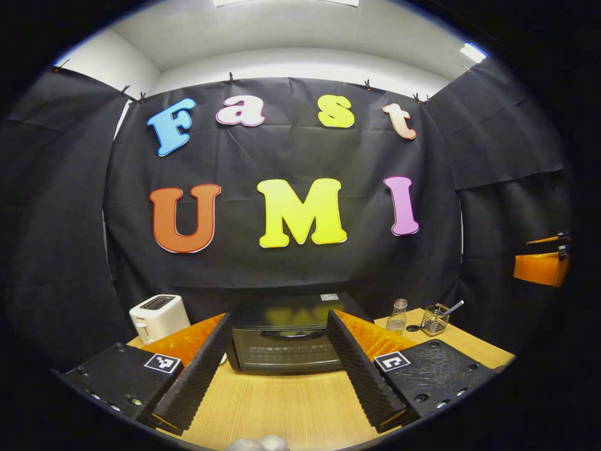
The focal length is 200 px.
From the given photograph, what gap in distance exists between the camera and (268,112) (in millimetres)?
743

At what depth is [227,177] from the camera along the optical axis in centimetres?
69.2

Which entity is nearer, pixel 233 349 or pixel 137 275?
pixel 233 349

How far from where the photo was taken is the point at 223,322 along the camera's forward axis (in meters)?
0.117

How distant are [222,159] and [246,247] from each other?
1.311 ft

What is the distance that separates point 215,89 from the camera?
71.4 centimetres

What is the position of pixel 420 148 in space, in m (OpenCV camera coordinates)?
(0.589, -0.419, 0.776)

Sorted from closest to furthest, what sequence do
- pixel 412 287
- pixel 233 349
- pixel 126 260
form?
pixel 233 349 → pixel 126 260 → pixel 412 287

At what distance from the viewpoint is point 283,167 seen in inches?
28.87

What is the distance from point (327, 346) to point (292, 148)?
2.472 feet

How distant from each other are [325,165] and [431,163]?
562 millimetres

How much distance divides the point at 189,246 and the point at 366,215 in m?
0.675

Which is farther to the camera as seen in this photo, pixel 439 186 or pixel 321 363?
pixel 439 186

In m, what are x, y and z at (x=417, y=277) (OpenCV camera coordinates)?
(0.522, 0.254, 0.748)

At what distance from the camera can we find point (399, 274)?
0.738m

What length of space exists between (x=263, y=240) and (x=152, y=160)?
2.039 ft

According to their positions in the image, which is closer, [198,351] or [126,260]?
[198,351]

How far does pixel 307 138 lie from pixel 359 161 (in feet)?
0.794

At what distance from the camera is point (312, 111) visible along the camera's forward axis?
77.3 cm

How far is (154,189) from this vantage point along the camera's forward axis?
63.1 centimetres

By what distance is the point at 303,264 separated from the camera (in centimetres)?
68.9

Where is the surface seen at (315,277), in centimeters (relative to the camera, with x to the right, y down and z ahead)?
(5.5, 21.0, 68.7)

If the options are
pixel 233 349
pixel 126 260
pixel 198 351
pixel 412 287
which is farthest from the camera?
pixel 412 287
